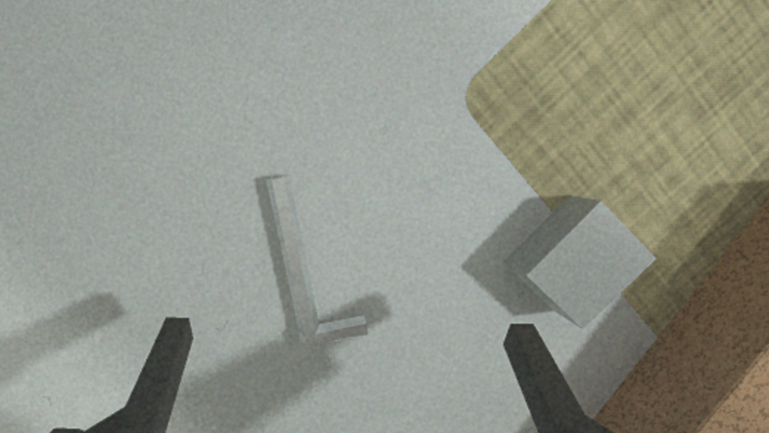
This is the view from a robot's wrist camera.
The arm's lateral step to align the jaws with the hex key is 16 millimetres left.
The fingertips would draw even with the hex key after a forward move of 31 millimetres.
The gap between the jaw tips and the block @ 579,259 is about 87 millimetres.
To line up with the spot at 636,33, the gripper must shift right.
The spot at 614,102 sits 129 millimetres from the gripper's fingertips.
